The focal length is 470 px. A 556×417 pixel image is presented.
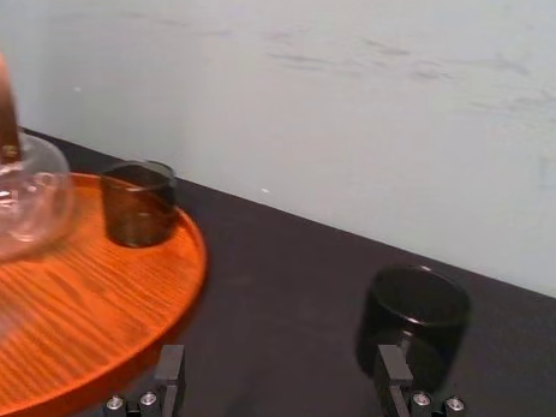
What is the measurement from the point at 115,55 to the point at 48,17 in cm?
12.2

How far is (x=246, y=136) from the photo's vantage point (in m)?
0.531

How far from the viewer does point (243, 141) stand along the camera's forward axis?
0.536 metres

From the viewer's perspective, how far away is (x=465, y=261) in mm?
463

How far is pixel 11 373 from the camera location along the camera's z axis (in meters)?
0.286

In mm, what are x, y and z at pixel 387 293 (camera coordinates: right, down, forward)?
(77, 60, 335)

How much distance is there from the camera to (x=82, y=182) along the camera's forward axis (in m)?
0.518

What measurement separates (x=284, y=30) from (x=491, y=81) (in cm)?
19.7

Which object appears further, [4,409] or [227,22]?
[227,22]

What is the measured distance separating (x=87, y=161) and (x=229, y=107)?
22.3 centimetres

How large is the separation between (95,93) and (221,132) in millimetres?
202

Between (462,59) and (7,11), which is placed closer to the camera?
(462,59)

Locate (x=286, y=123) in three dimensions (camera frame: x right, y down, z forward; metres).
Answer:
(0.009, -0.090, 0.502)

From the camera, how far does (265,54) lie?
1.590ft

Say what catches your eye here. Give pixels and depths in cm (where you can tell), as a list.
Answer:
- tray (119, 284): 37.7 cm
- glass (414, 311)

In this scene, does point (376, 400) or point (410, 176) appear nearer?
point (376, 400)

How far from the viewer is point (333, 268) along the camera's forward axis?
17.06 inches

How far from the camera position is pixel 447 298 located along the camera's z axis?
1.096ft
